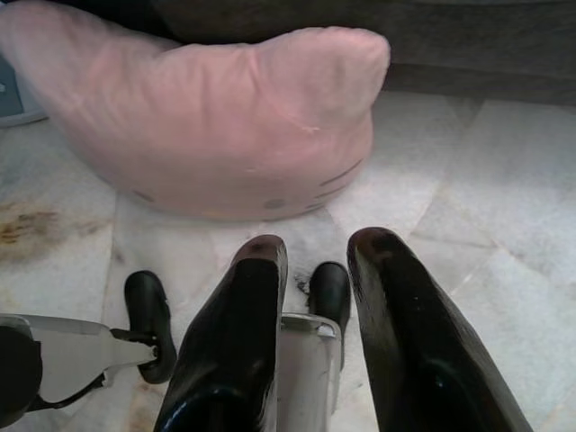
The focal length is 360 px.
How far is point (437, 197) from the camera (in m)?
0.63
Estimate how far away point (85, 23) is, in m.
0.37
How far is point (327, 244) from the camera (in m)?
0.63
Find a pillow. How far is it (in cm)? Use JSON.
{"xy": [206, 117], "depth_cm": 37.7}
